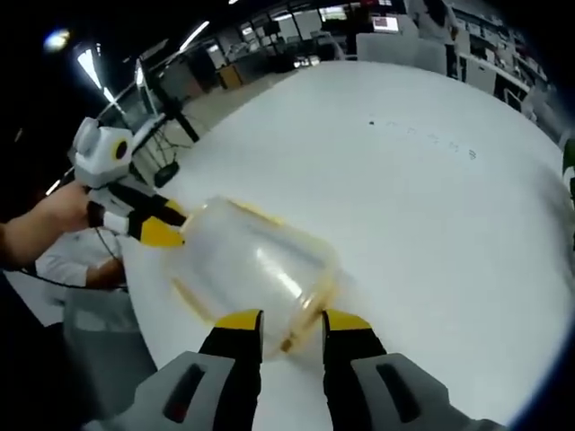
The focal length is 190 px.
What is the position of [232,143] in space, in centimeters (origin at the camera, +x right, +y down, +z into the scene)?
(-14.7, -19.6, 43.8)

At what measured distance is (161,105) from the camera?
441 millimetres

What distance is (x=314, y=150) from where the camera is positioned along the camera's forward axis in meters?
0.319

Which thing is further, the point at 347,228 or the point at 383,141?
the point at 383,141

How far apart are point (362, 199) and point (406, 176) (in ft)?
0.268

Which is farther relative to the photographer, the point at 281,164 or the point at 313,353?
the point at 281,164

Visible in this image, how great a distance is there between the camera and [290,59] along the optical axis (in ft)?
10.702

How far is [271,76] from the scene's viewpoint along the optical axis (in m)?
3.390

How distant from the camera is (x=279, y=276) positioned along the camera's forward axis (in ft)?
0.574

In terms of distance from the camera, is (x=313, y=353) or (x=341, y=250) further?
(x=341, y=250)

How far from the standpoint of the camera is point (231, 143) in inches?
17.34

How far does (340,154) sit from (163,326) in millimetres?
408

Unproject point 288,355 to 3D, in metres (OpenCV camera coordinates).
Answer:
(-0.002, 0.142, 0.165)

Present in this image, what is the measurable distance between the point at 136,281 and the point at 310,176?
41.4cm

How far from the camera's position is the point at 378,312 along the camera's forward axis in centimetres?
16.3

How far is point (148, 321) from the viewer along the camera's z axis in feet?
0.758

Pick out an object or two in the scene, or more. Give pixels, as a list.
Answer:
- yellow latch (305, 314)

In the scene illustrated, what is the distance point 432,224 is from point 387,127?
218 mm
